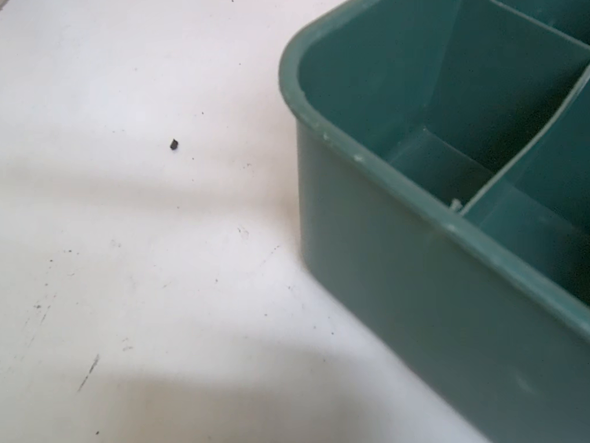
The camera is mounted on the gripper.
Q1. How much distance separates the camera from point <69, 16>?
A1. 0.287 metres.

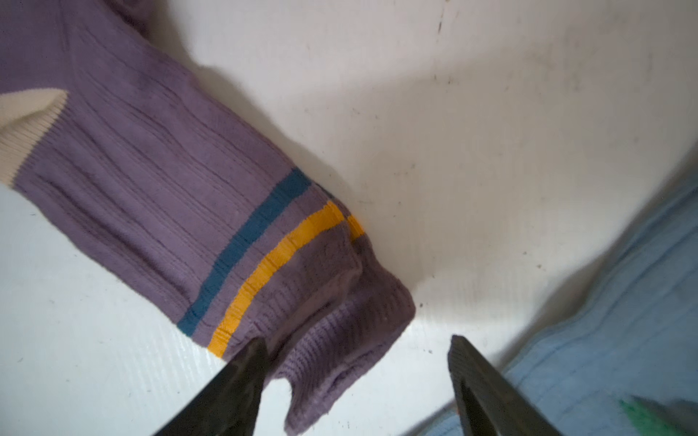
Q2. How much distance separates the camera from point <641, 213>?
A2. 0.104 metres.

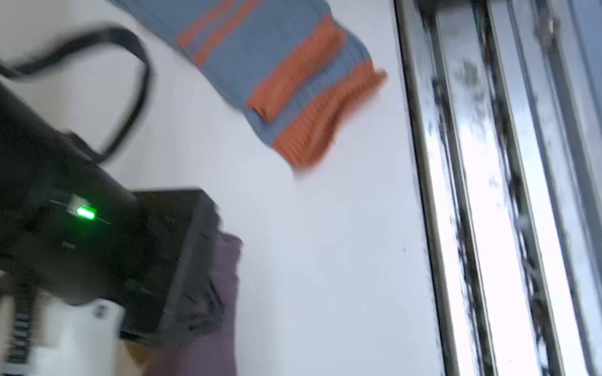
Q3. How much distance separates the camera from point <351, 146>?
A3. 0.295 metres.

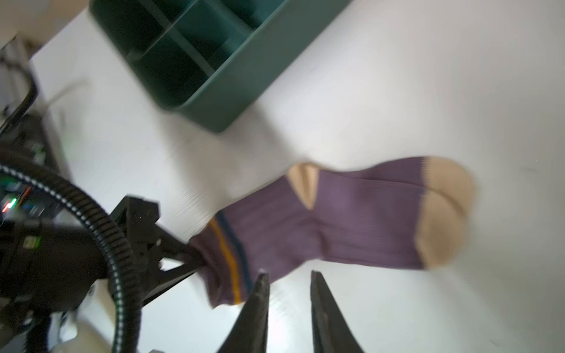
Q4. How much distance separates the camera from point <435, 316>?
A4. 0.194 metres.

